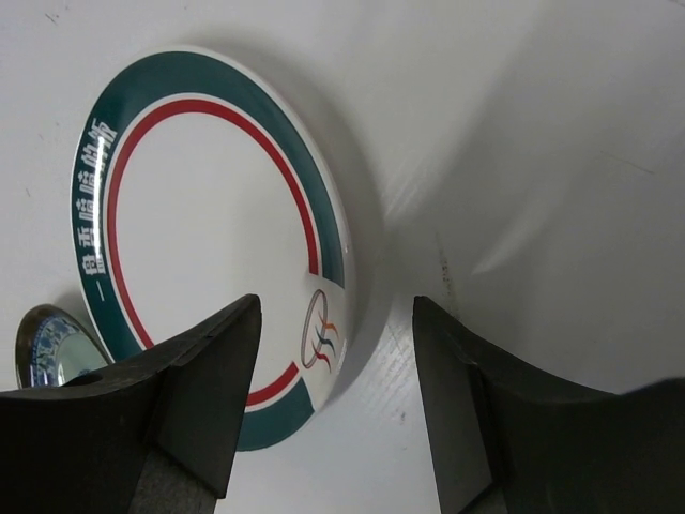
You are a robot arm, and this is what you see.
1. How far off is the green-and-red rimmed plate located at x=214, y=203 from whoever took this picture (cm)? Format: JSON
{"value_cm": 18.5}
2. Tell me the distance from the viewpoint to the point at x=118, y=189. [cm] Format: JSON
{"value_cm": 21.5}
3. depth check: the point at x=542, y=156 vs the point at x=360, y=28, which is farther
Format: JSON
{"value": "point at x=360, y=28"}
